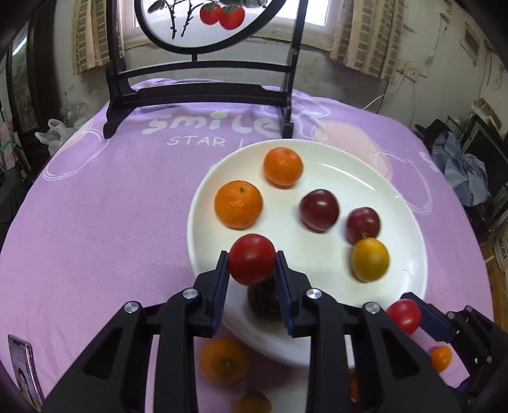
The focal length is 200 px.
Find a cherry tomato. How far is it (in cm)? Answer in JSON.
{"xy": [251, 261], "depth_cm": 10.5}
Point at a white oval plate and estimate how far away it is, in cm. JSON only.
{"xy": [321, 255], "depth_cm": 17.6}
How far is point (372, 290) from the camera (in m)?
0.15
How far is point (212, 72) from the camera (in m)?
0.78
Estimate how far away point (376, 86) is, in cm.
72.9
